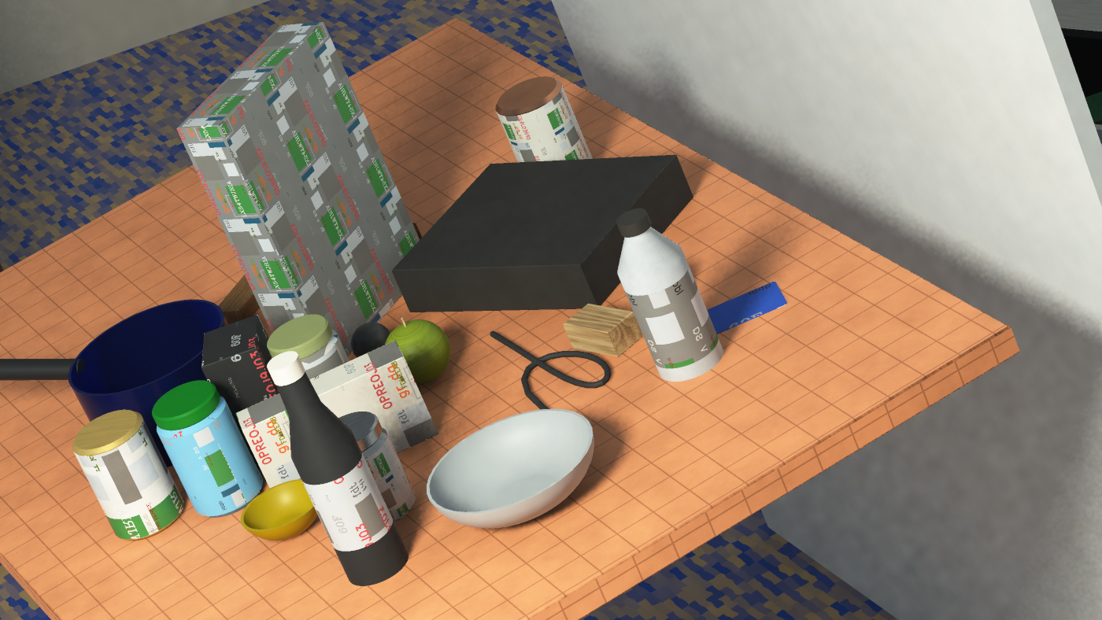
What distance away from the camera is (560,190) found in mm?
4166

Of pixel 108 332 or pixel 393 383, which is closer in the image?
pixel 393 383

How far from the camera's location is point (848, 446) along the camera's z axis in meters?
3.67

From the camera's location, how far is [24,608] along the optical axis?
5746mm

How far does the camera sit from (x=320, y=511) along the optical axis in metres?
3.70

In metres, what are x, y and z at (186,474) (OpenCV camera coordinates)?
(-0.350, 0.159, 3.922)

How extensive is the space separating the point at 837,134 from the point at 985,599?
64.9 cm

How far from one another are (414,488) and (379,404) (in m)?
0.10

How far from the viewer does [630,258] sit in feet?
12.45

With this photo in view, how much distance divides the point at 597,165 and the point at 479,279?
7.52 inches

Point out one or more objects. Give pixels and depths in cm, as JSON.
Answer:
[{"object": "block", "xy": [603, 330], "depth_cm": 392.0}, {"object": "box", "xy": [301, 184], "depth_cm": 408.9}]

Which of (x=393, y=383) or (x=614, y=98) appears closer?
(x=393, y=383)

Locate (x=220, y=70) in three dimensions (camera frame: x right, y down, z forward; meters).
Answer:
(-0.584, -0.423, 7.191)

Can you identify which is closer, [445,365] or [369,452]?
[369,452]

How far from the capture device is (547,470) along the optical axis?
3.78m

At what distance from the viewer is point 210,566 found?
3.87m

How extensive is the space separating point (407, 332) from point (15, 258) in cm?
291.2

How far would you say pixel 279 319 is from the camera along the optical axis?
4.12 m
